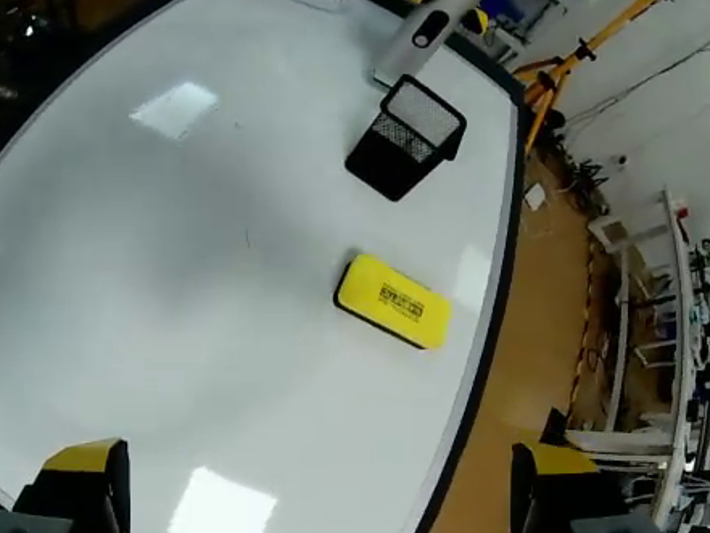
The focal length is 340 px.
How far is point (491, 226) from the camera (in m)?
0.39
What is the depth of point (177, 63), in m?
0.31
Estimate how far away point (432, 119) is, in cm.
29.3
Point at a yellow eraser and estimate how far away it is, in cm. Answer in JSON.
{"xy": [382, 297], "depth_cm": 29.5}
